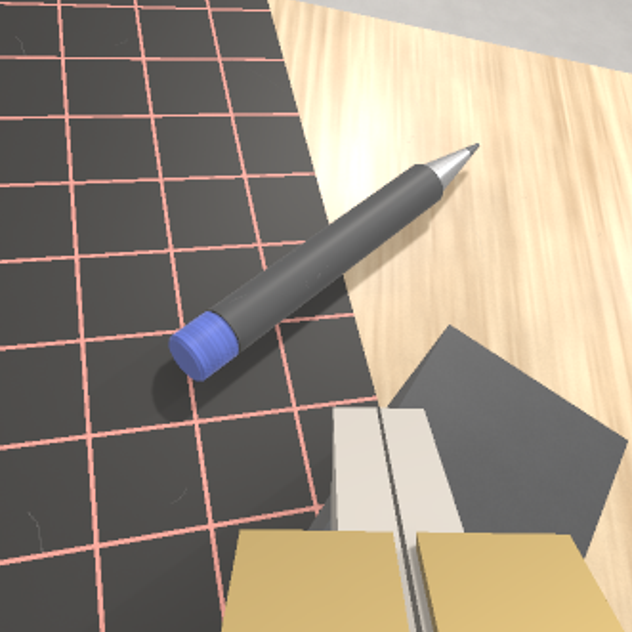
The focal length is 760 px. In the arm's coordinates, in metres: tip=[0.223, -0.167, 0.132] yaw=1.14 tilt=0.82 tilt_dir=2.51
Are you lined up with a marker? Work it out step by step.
Marker: pixel (310, 268)
Where the gripper would land, going straight down: (277, 577)
Gap right in the image ≈ 0.003 m
Gap up in the image ≈ 0.091 m
Image right, in the arm's axes = (cos(yaw), sin(yaw)) = (cos(1.14), sin(1.14)) = (0.418, 0.909)
Image up, in the arm's axes = (-sin(yaw), cos(yaw)) = (-0.909, 0.418)
Move = gap right · image right + gap up · image up = 0.003 · (0.418, 0.909) + 0.091 · (-0.909, 0.418) = (-0.081, 0.041) m
Goal = tip + move = (0.223, -0.167) + (-0.081, 0.041) = (0.142, -0.126) m
Distance to move = √((-0.081)² + 0.041²) = 0.091 m
Lined up (within 0.02 m)? 0.091 ≥ 0.02, so no
